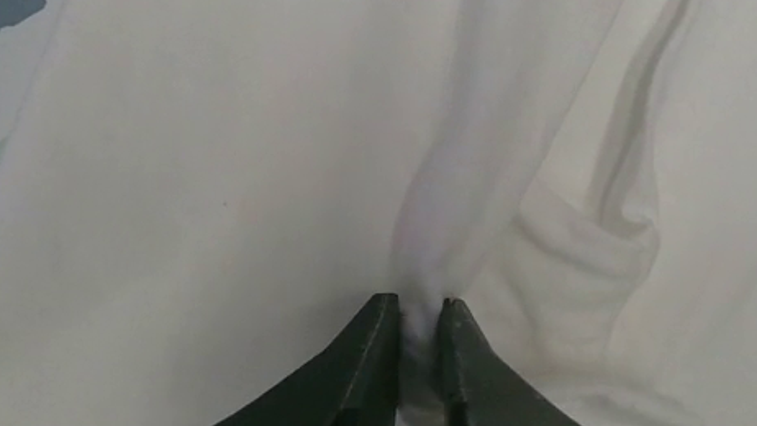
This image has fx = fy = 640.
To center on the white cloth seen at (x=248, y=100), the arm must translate left.
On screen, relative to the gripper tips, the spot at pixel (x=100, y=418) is lower.
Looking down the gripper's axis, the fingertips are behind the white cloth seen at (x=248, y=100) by 0.03 m.
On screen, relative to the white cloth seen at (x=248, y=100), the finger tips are lower.
